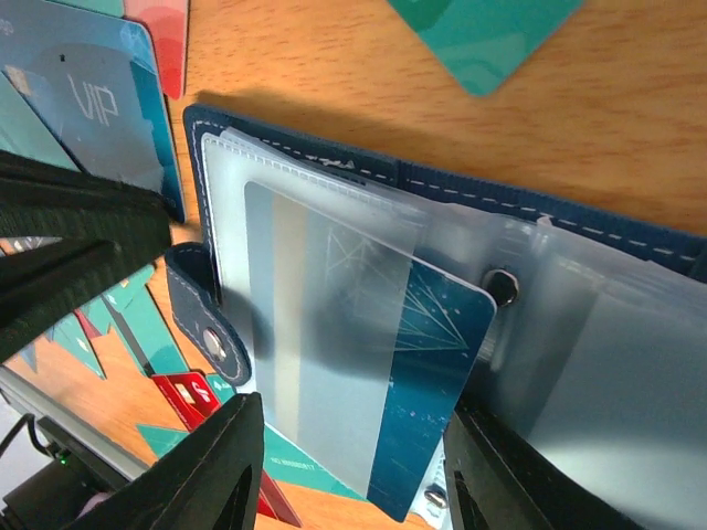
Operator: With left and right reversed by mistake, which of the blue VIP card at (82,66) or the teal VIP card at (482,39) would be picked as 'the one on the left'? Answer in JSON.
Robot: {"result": "the teal VIP card"}
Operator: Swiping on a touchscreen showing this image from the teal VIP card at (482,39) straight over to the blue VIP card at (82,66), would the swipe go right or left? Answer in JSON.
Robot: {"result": "left"}
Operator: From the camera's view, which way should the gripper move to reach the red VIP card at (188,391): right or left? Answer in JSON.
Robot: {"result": "left"}
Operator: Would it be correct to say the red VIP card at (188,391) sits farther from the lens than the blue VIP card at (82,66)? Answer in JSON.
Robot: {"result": "yes"}
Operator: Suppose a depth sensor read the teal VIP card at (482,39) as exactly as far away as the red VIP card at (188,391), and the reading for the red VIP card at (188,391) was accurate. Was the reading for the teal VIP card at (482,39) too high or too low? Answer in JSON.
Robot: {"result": "too high"}
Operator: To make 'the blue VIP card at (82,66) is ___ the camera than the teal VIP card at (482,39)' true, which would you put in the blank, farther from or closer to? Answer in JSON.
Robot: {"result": "farther from"}
